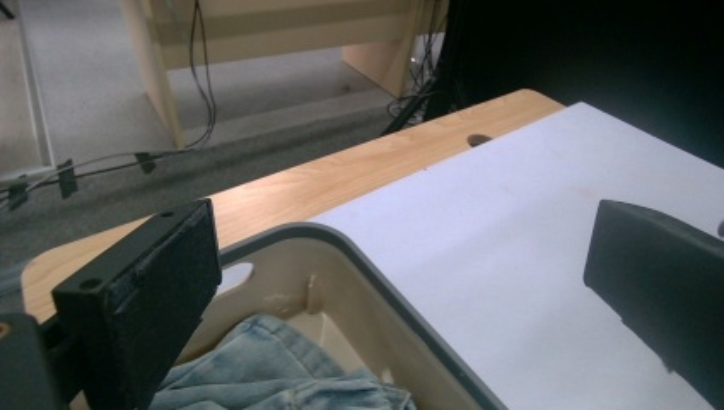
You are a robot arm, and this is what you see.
[request] Which lies at a shorter distance from the camera: the spot at (690, 185) or the spot at (62, 21)?
[reply] The spot at (690, 185)
[request] Calculate the distance from the spot at (340, 178) to the spot at (287, 31). Round it. Spell it out.
[reply] One hundred twenty-four centimetres
[request] How far from the camera would you say the spot at (280, 79) is? Round it. Spell it out.
[reply] Two hundred three centimetres
[request] Tell me the distance from the camera to the spot at (340, 262). Round it. Spell it out.
[reply] Twenty-five centimetres
[request] Would you say the spot at (349, 200) is behind the spot at (287, 31), depth-wise, from the camera's view?
[reply] No
